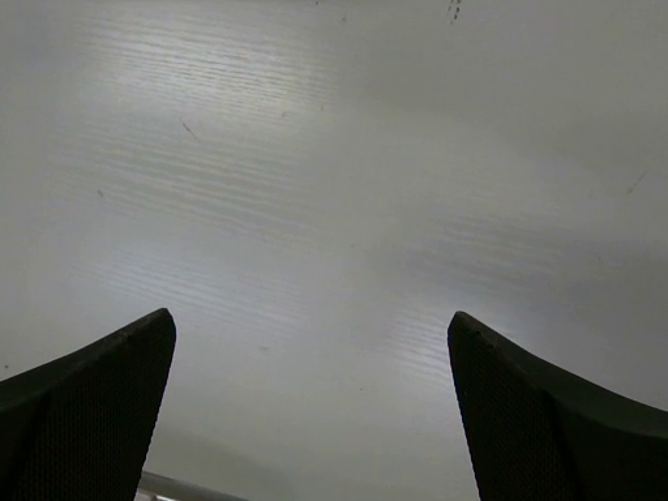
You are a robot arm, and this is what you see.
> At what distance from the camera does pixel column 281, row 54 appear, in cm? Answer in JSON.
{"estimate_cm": 27.9}
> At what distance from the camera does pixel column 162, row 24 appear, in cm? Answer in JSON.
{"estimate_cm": 28.4}
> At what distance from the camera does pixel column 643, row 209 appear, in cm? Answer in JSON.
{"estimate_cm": 26.9}
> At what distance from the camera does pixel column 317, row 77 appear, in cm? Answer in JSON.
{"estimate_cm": 27.9}
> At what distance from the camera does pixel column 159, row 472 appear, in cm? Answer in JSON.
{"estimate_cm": 36.2}
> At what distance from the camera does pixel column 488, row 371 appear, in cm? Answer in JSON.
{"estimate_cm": 11.1}
